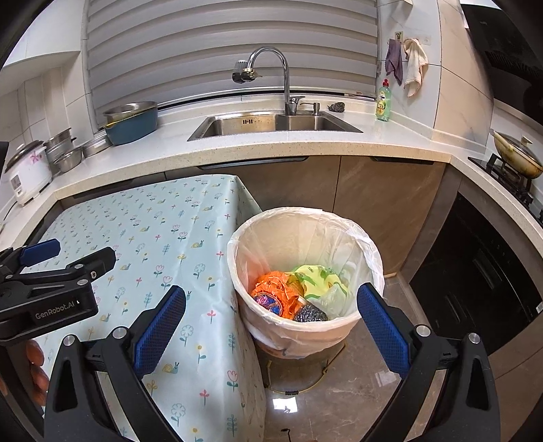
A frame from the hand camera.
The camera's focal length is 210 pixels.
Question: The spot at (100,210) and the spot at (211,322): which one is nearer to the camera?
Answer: the spot at (211,322)

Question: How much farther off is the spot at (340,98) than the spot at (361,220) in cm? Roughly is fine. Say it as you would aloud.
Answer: twenty-two centimetres

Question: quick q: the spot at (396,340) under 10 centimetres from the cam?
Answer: yes

